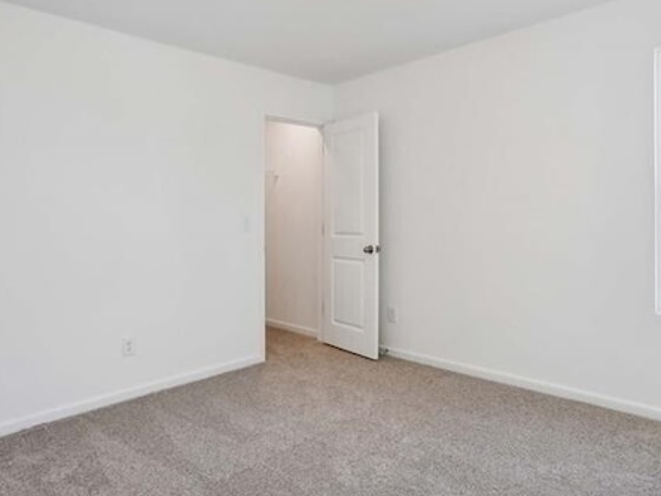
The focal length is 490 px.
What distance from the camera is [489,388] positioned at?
3.32 meters

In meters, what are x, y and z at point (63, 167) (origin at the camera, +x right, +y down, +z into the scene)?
(-1.59, -0.48, 2.92)

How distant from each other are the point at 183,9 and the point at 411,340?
9.38 ft

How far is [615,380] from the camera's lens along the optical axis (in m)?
2.88

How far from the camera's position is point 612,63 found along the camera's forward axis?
2.78 metres

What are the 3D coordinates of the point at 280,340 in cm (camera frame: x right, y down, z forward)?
(-47, 88, 474)

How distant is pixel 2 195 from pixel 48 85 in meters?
0.69

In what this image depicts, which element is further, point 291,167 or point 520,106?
point 291,167

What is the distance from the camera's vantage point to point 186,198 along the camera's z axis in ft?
11.5

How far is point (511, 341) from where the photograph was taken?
11.0 ft

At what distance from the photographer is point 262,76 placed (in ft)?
12.8

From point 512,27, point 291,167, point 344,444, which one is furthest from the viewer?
point 291,167

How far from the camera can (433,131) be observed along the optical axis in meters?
3.71

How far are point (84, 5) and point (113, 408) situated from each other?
2389mm

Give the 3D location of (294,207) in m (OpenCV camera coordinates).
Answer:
(-0.38, -0.42, 5.09)

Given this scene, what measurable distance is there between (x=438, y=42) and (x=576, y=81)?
38.4 inches

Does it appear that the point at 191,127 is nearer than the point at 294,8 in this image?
No

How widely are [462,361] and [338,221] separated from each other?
156 centimetres

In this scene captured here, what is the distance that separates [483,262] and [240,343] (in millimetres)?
1944

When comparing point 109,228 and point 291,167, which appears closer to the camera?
point 109,228

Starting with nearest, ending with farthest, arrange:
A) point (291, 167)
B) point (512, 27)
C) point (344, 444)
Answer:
point (344, 444) < point (512, 27) < point (291, 167)

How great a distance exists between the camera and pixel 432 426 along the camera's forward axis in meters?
2.75

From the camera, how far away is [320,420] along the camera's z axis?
2.86 m
